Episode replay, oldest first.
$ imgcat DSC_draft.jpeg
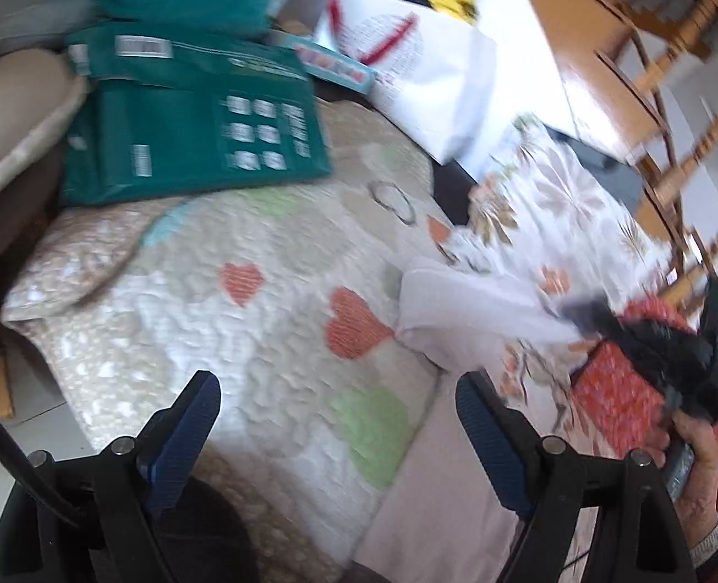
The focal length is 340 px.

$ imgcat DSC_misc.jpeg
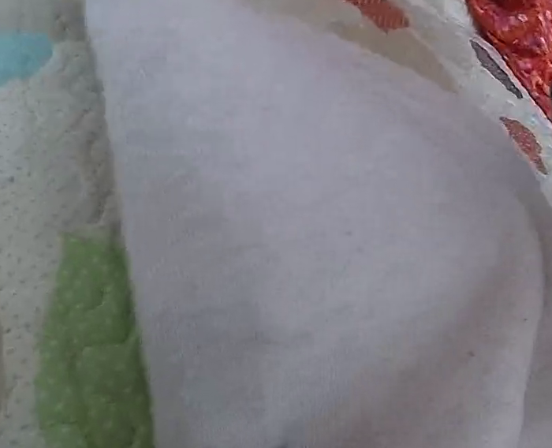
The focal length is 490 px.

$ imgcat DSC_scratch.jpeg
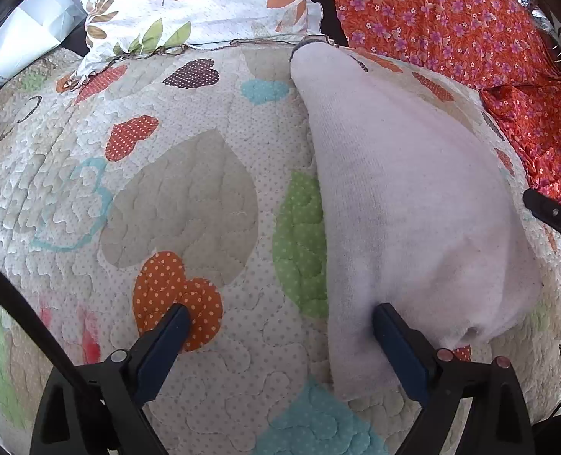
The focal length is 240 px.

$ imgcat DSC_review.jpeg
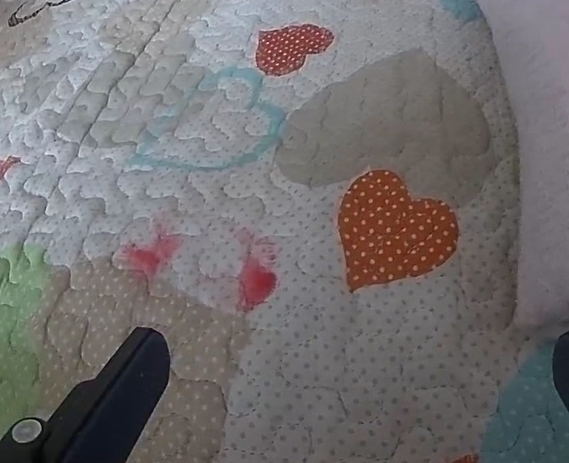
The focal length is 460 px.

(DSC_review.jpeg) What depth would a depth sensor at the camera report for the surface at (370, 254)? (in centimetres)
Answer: 18.9
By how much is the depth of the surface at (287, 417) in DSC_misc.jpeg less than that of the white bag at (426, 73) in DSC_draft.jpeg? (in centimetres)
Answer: 43.8
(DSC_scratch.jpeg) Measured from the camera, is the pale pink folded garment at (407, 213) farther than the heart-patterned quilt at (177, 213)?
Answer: no
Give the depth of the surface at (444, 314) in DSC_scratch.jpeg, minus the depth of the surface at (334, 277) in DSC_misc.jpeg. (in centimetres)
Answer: -5.0
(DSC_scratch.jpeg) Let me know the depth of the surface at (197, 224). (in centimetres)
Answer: 14.0
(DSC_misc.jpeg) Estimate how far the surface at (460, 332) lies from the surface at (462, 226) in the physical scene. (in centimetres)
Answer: 4.5
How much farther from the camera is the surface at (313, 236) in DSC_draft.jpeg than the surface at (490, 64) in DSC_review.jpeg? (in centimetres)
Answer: 13.8
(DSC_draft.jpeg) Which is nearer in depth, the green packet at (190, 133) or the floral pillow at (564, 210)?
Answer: green packet
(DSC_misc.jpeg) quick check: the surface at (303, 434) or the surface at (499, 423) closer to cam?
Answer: surface at (303, 434)
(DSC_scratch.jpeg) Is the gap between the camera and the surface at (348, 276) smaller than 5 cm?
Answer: no
